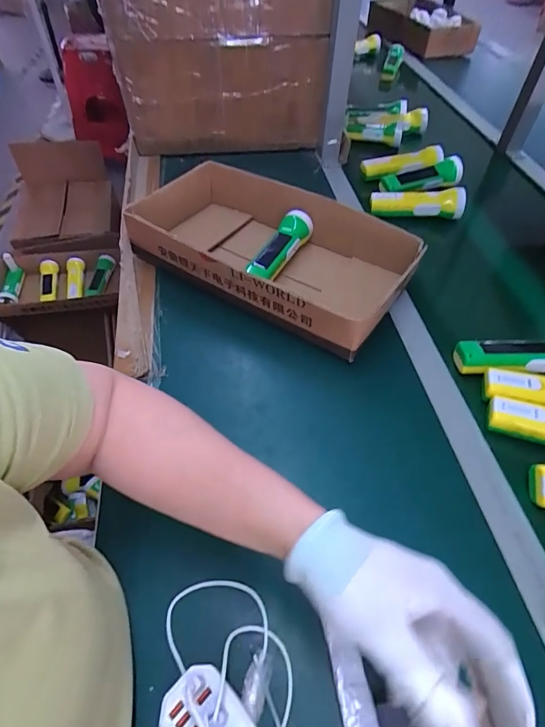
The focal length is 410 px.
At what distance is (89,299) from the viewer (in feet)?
3.754

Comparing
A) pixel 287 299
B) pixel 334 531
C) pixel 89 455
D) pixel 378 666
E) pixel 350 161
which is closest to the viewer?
pixel 378 666

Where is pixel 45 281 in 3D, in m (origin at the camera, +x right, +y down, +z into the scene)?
(-0.692, -0.248, 1.235)

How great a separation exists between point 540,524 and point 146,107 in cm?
97.4

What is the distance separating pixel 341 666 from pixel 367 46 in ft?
6.222

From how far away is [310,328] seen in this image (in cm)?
53.3

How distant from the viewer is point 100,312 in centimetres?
115.8

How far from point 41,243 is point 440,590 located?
162.4 centimetres

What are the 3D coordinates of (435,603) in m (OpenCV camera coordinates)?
(0.094, 0.138, 0.235)

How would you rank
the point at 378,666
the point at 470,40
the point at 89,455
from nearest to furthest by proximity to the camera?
the point at 378,666
the point at 89,455
the point at 470,40

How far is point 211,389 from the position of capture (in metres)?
0.520

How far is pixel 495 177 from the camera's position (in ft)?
3.556

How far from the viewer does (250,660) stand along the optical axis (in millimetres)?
344

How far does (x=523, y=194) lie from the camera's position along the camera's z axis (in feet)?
3.581

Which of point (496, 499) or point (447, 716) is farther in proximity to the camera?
point (496, 499)

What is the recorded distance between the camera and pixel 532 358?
52.0 centimetres

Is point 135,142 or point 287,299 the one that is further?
point 135,142

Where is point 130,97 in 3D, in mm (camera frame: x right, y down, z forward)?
(-283, -530, 811)

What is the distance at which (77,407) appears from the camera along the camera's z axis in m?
0.290

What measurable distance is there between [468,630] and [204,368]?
393 millimetres

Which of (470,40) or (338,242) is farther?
(470,40)

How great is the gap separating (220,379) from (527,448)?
37.6 cm

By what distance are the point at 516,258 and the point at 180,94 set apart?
0.757 metres
